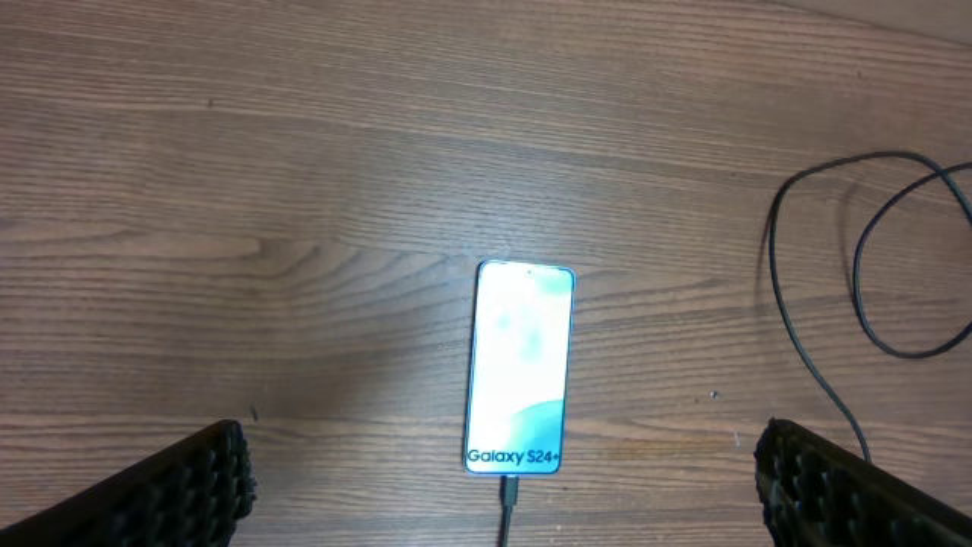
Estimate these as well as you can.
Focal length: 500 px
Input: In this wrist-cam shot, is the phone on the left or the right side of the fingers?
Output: right
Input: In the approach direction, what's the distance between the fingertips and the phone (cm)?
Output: 23.3 cm
